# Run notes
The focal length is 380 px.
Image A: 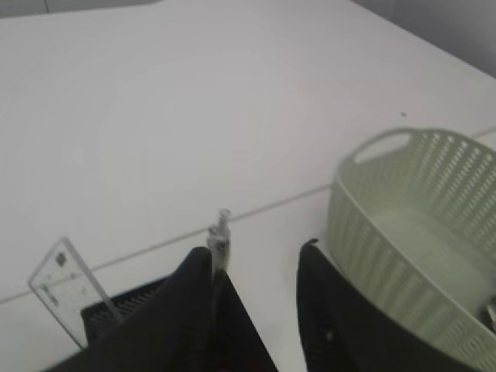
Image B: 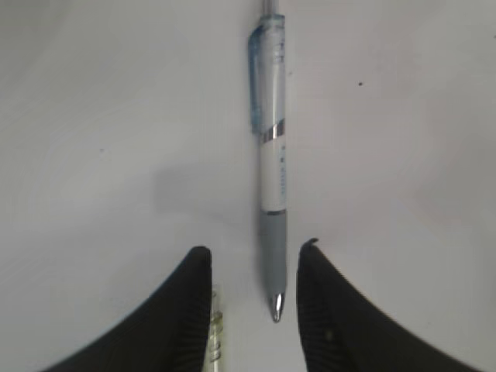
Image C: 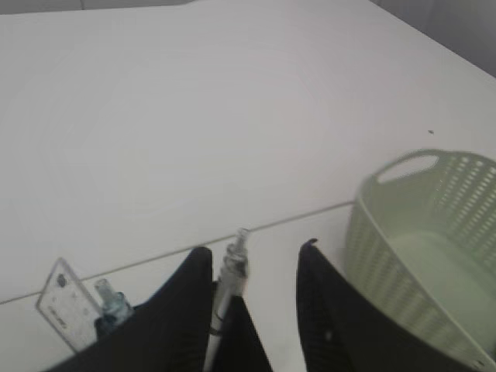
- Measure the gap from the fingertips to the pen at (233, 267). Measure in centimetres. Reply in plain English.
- roughly 6 cm
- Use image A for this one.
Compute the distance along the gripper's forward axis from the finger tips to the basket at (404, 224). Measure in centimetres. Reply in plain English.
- Approximately 23 cm.
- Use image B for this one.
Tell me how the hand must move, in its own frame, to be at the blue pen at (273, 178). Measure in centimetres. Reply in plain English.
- Move the gripper 1 cm to the right, 1 cm up and 6 cm forward.
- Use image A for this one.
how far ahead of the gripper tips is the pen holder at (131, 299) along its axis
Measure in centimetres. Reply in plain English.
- Estimated 5 cm.
